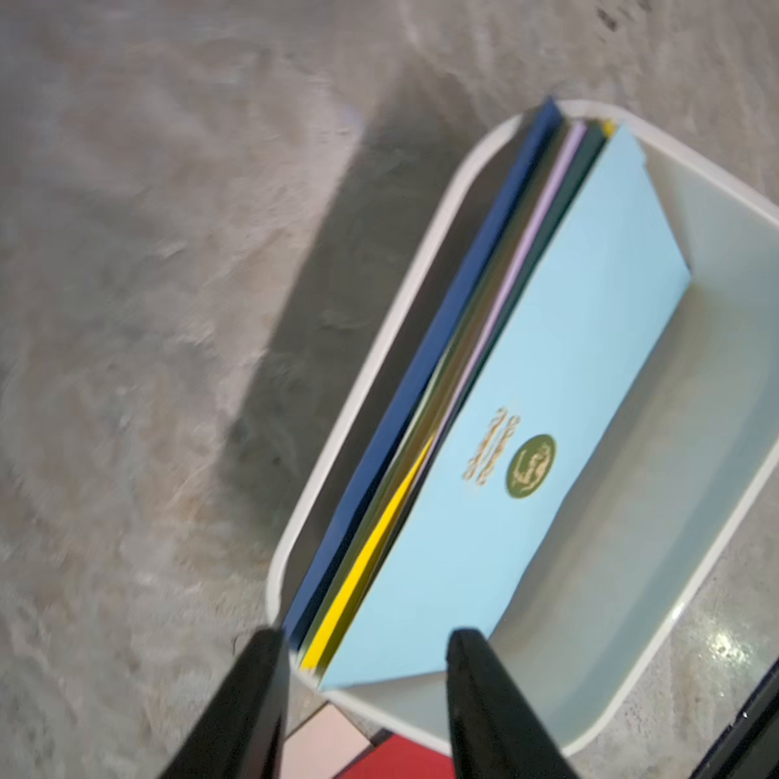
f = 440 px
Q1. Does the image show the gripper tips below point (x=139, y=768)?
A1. no

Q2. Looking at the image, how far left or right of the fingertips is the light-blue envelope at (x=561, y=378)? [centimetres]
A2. right 8.0 cm

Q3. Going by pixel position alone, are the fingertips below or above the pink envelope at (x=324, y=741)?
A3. above

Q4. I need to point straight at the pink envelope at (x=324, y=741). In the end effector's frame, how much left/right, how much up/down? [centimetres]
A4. left 2.6 cm and down 21.4 cm

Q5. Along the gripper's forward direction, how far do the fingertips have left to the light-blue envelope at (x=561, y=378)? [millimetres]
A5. 102 mm

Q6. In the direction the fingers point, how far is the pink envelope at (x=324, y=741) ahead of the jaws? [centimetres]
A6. 8.9 cm

